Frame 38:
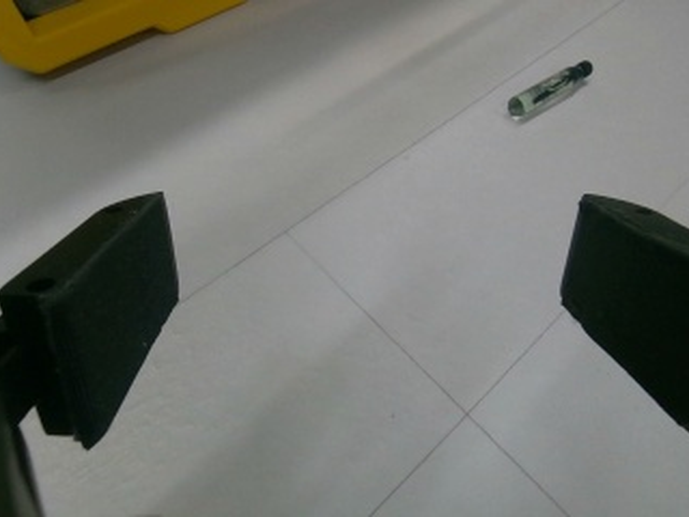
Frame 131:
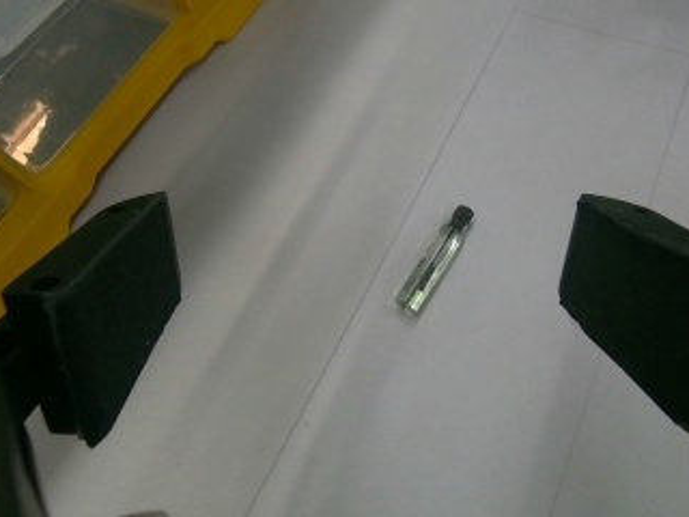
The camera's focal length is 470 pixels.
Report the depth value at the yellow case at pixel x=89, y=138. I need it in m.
Approx. 0.220 m

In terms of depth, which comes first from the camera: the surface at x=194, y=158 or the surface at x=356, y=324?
The surface at x=356, y=324

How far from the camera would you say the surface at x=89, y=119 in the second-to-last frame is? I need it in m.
Approx. 0.214 m

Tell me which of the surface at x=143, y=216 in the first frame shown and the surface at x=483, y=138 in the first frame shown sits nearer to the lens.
The surface at x=143, y=216 in the first frame shown

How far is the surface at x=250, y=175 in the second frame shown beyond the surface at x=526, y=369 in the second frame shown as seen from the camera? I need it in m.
Approx. 0.051 m

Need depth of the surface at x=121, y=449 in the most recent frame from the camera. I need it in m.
Approx. 0.181 m

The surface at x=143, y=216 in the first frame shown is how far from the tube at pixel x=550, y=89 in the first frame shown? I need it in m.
Approx. 0.206 m

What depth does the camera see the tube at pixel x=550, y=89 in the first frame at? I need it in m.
Approx. 0.223 m

